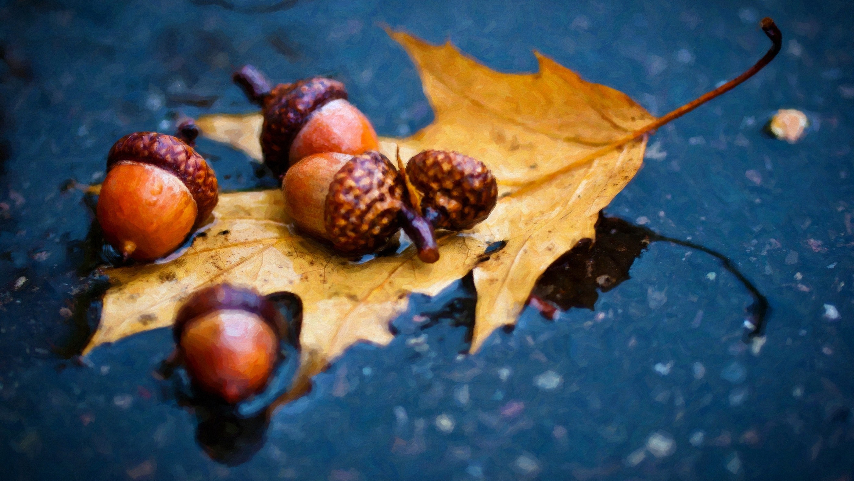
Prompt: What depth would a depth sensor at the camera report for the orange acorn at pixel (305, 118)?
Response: 13.1 cm

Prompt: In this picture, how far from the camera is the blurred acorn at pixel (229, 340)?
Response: 10.5 cm

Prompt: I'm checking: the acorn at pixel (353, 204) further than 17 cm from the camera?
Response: No

